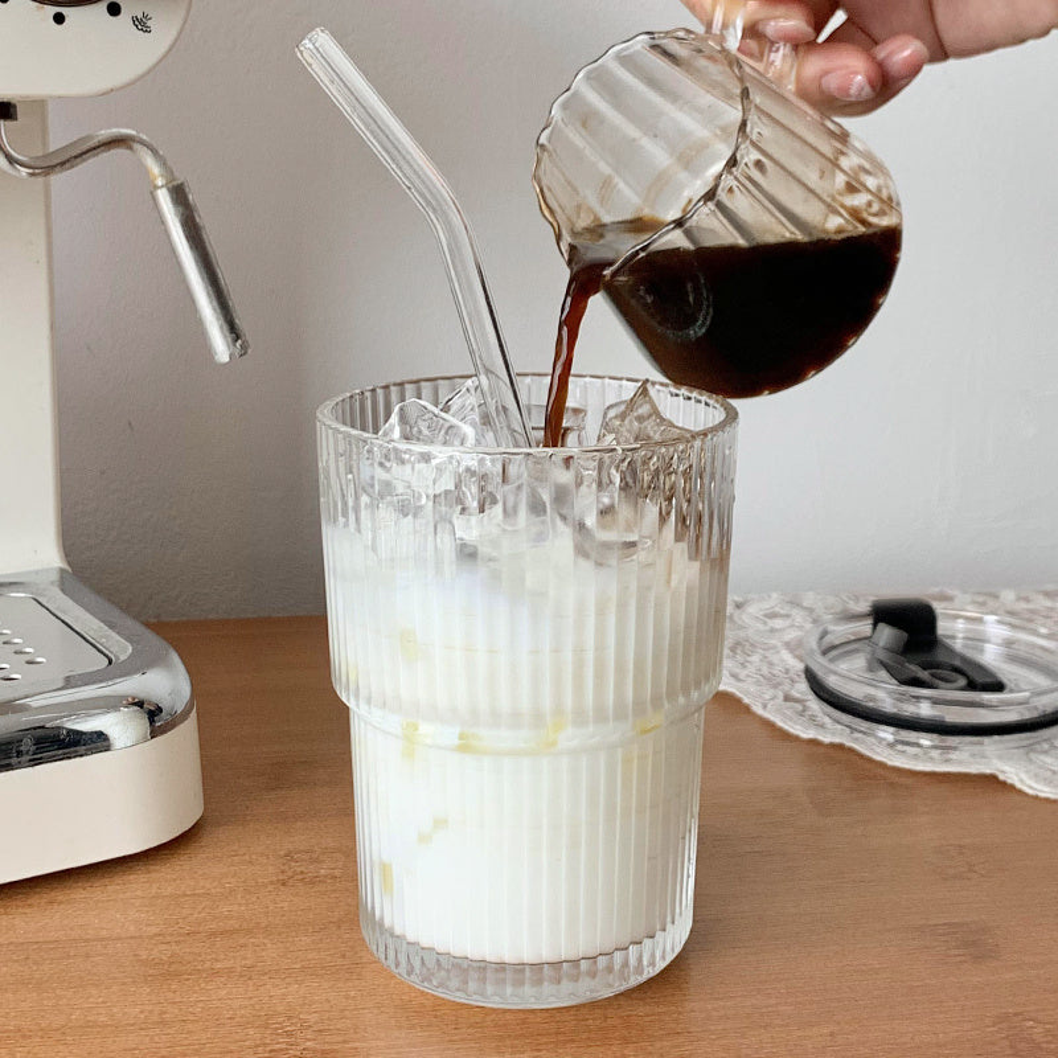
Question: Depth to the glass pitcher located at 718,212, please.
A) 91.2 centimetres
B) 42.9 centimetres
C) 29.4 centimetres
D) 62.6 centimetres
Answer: B) 42.9 centimetres

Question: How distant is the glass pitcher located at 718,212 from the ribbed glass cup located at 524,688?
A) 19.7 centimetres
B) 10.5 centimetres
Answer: B) 10.5 centimetres

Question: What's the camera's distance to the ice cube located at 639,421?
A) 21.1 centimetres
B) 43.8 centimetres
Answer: B) 43.8 centimetres

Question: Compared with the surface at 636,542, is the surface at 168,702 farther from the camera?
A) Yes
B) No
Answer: A) Yes

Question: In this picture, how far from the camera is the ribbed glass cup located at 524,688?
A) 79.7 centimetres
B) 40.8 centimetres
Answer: B) 40.8 centimetres

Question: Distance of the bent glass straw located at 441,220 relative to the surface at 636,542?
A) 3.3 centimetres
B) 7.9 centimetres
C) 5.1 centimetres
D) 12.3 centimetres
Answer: B) 7.9 centimetres

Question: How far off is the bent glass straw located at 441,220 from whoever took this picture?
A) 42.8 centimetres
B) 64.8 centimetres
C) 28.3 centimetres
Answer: A) 42.8 centimetres

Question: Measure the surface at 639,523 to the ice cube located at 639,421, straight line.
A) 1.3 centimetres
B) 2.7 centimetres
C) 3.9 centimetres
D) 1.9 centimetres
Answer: C) 3.9 centimetres

